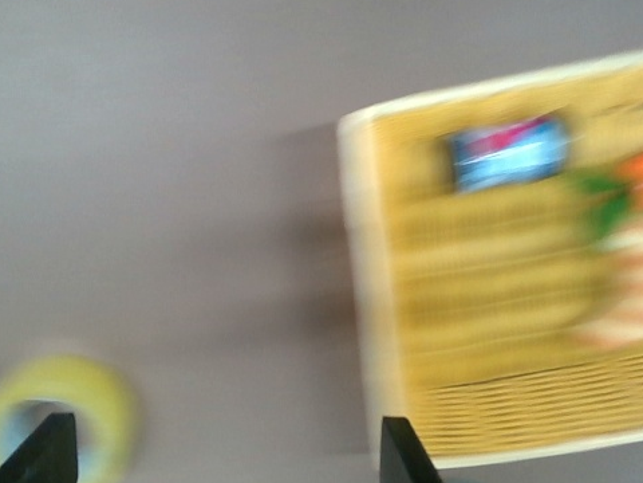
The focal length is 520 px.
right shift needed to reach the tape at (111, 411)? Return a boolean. False
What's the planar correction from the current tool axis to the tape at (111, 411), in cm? Left 11.3 cm, then down 10.7 cm.
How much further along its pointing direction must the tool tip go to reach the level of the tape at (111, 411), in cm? Roughly 24.3 cm.
